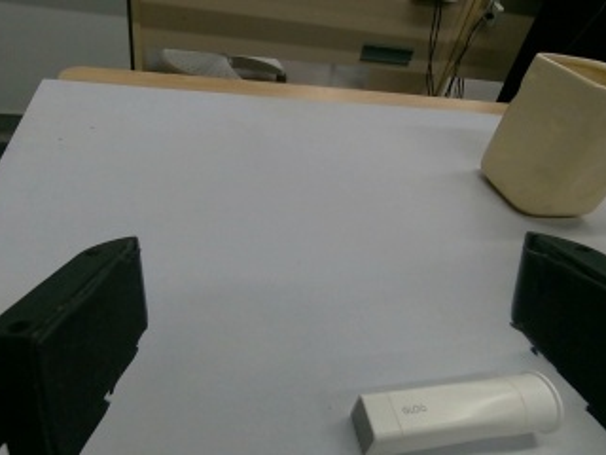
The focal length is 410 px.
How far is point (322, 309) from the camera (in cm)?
22.7
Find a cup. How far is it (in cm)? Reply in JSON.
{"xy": [576, 133], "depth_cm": 29.0}
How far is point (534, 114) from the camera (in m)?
0.315
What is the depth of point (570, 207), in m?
0.333
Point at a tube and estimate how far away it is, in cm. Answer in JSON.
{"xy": [457, 414], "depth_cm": 17.0}
